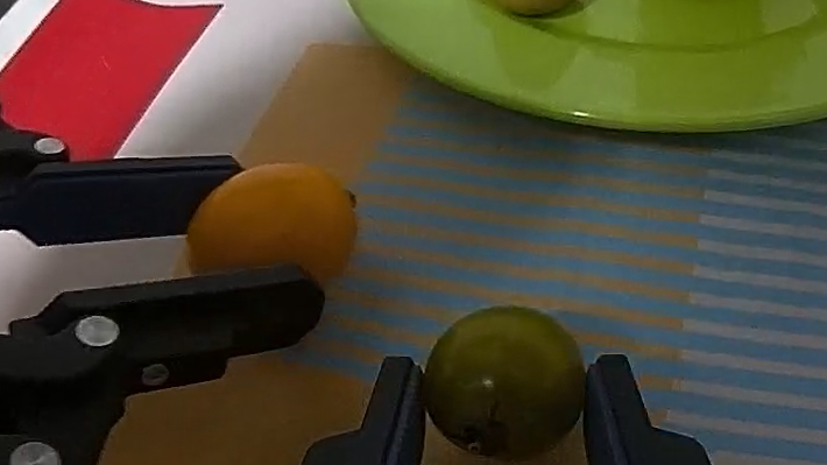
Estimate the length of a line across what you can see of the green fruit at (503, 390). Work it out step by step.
Actual size ≈ 2.5 cm
Endpoints: (500, 460), (507, 306)
Size in the image = √((507 − 500)² + (460 − 306)²) = 154 px
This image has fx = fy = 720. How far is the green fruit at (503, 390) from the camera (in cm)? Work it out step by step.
Distance = focal length × actual size / size in the image = 720 × 2.5 / 154 = 11.7 cm
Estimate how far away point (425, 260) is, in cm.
16.2
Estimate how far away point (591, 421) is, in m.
0.104
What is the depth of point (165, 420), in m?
0.145
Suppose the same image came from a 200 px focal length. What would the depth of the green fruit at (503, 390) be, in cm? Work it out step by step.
Distance = focal length × actual size / size in the image = 200 × 2.5 / 154 = 3.2 cm
